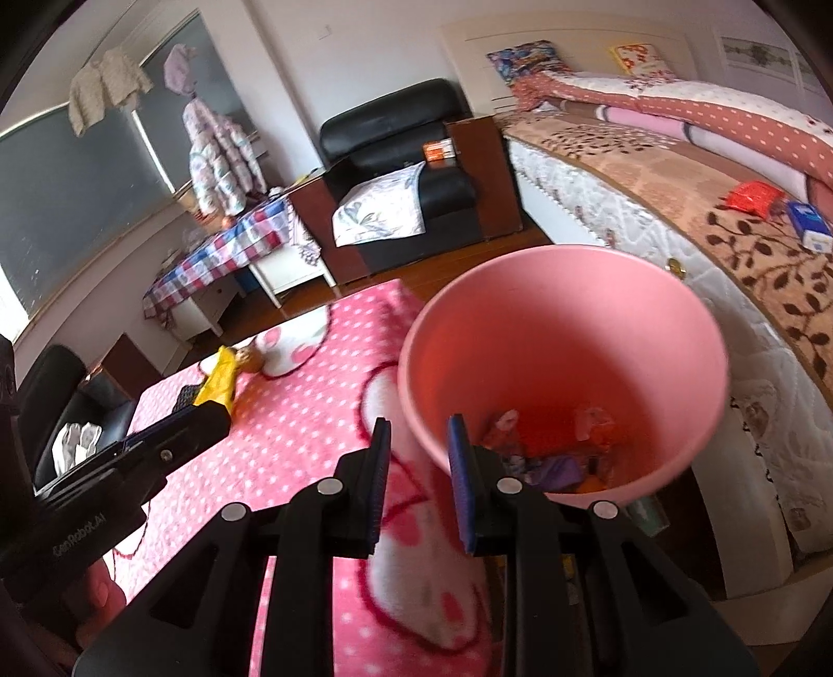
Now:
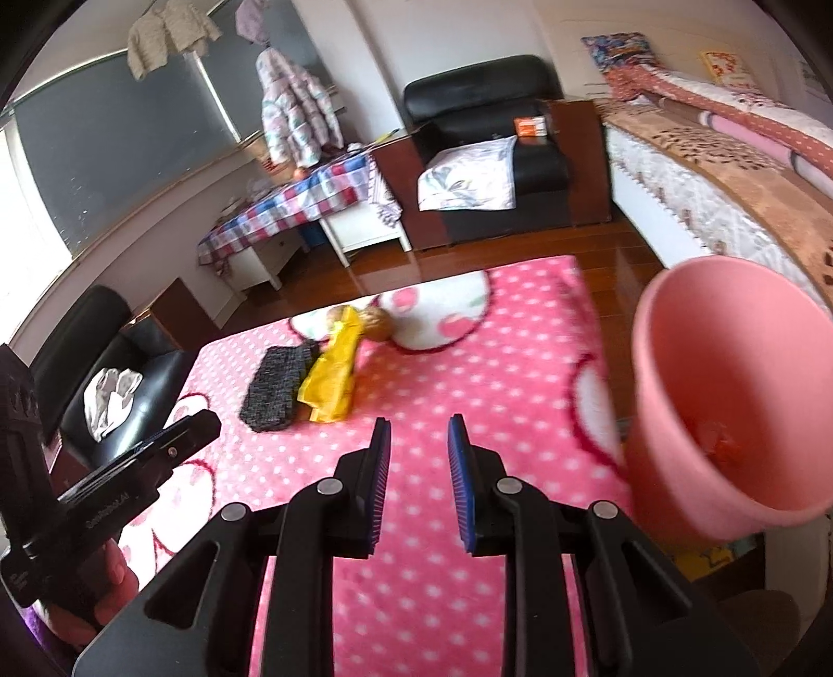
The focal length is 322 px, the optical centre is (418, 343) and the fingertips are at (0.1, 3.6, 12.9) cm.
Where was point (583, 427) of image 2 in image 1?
[364, 421]
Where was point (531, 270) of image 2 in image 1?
[362, 297]
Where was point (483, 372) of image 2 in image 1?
[313, 387]
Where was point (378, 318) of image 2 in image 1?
[248, 355]
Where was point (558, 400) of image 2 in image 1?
[353, 402]
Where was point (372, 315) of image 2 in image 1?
[244, 352]
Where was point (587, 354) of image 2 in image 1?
[384, 363]
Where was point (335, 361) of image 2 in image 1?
[213, 390]
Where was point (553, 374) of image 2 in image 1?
[355, 382]
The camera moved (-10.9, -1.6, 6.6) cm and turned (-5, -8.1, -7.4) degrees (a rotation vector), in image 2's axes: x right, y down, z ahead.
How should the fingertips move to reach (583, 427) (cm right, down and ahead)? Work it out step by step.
Same point in image 1: (364, 421)
Lens distortion: too large to triangulate
Estimated depth ≈ 16.7 cm
Right of the camera ≈ 9.7 cm
Down from the camera ≈ 4.9 cm
From the fingertips = (right, down, depth) - fingertips = (9.7, 4.9, 16.7) - (0.1, 3.6, 12.9) = (9.6, 1.3, 3.8) cm
Between the fingers? no
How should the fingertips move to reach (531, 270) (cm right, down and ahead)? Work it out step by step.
Same point in image 1: (362, 297)
Lens distortion: too large to triangulate
Estimated depth ≈ 28.3 cm
Right of the camera ≈ 10.7 cm
Down from the camera ≈ -6.9 cm
From the fingertips = (right, down, depth) - fingertips = (10.7, -6.9, 28.3) - (0.1, 3.6, 12.9) = (10.6, -10.5, 15.4) cm
Between the fingers? no
